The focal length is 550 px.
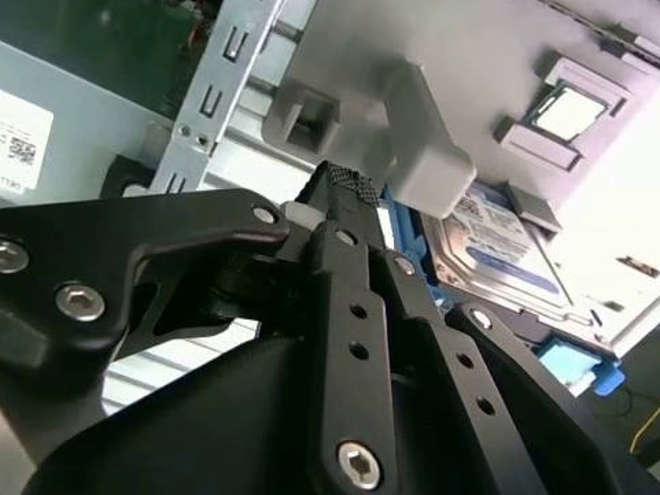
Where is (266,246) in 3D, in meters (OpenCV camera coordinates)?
(-0.013, 0.000, 0.107)

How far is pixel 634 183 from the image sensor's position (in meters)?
0.40

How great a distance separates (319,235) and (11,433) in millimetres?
72

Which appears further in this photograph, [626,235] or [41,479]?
[626,235]

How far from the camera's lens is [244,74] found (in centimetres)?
17.8

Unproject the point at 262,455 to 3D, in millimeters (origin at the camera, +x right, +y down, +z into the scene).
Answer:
(-8, 26, 68)

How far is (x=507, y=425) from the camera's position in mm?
84

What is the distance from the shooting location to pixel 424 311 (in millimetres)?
112

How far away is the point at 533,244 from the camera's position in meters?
0.34

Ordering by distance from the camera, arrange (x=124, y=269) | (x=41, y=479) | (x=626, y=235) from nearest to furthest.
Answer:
(x=41, y=479) < (x=124, y=269) < (x=626, y=235)

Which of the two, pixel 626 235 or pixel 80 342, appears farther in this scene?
pixel 626 235

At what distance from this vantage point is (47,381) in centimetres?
6.7

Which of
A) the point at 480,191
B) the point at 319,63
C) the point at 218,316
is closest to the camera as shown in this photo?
the point at 218,316

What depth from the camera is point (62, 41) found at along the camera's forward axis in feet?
0.68

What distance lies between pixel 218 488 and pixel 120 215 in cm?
4.8

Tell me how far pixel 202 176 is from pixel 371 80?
0.598 feet

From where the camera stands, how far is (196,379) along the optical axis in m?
0.07

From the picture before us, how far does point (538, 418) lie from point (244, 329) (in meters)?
0.40

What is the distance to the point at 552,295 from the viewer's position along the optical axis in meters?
0.29

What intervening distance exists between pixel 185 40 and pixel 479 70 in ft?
0.60

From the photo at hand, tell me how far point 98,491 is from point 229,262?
0.05 m

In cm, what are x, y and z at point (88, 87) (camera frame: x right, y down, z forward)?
(-9.0, -6.0, 19.6)
